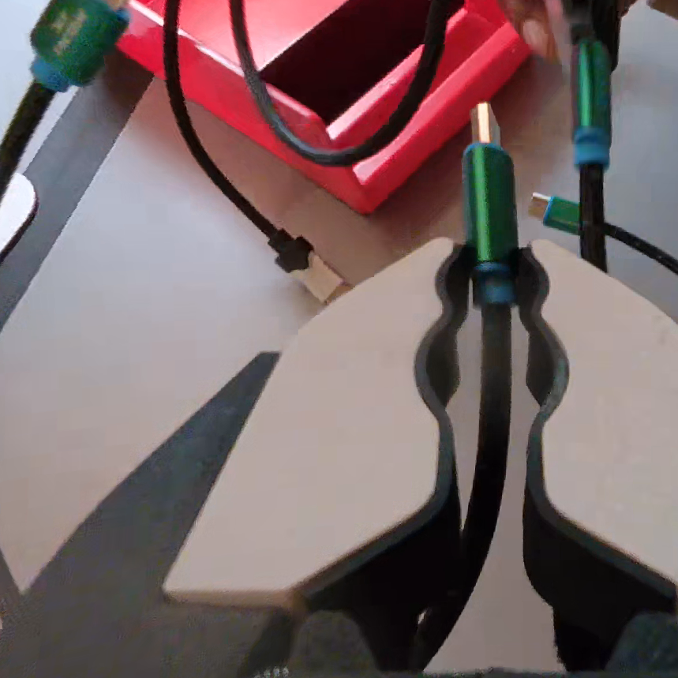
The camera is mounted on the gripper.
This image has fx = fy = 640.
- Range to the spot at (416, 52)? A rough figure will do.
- 41 cm
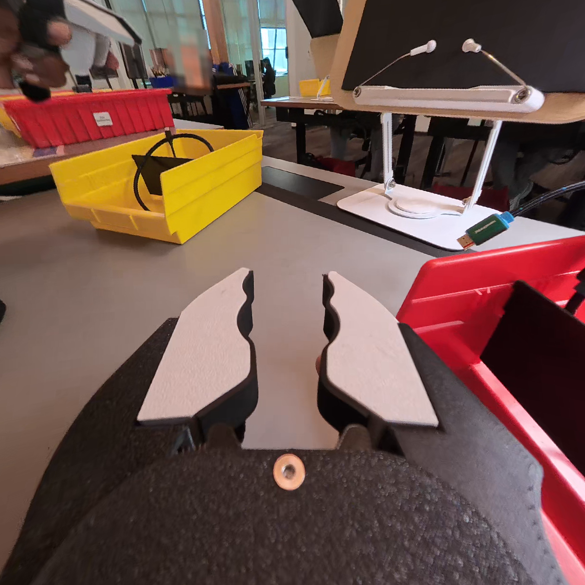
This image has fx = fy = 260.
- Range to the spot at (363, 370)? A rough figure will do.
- 8 cm
